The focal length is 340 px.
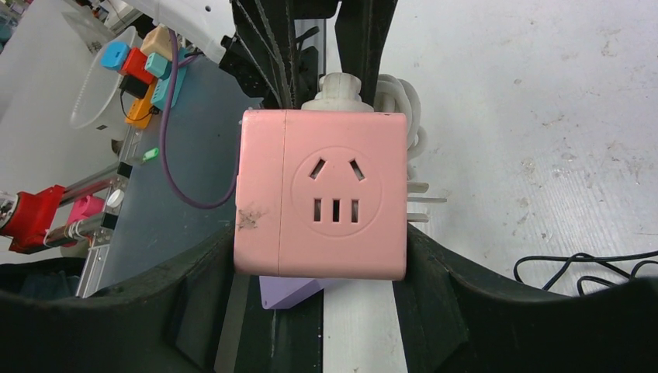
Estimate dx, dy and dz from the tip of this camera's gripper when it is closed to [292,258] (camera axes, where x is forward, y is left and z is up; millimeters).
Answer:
(-38, 8, -6)

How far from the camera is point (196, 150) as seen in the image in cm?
63.7

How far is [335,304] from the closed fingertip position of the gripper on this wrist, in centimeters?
24.2

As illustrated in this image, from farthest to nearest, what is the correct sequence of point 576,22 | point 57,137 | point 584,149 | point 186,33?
point 57,137 > point 186,33 > point 576,22 > point 584,149

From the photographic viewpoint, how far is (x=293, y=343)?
0.370 meters

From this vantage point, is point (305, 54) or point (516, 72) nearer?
point (516, 72)

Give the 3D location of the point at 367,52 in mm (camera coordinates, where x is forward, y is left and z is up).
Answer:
(161, -20, 64)

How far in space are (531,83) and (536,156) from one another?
0.084 meters

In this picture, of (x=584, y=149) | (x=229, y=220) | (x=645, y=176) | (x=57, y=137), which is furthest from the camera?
(x=57, y=137)

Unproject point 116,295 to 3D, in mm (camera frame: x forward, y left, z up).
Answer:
(68, 43, -22)

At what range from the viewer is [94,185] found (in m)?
0.760

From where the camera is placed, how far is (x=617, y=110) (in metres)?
0.292

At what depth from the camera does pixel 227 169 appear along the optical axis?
1.842ft

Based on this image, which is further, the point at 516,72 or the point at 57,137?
the point at 57,137

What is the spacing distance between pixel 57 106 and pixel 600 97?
190.0cm

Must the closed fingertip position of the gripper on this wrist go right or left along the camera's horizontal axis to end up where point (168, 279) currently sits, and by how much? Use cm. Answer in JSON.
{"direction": "left", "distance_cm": 3.5}

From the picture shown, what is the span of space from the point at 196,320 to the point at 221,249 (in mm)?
27

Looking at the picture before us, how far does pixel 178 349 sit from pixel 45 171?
170.6 centimetres

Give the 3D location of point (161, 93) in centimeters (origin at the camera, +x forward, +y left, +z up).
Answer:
(73.5, 36.3, 20.2)

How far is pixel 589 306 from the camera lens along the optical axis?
41mm

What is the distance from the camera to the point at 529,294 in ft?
0.220

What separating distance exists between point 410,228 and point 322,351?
10.92 inches

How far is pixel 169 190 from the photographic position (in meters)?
0.634

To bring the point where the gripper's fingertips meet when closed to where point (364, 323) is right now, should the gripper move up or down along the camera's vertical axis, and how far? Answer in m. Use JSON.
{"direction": "down", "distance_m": 0.121}

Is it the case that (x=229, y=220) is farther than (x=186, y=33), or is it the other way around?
(x=229, y=220)

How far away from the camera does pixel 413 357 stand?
108mm

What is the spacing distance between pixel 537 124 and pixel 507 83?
6.1 cm
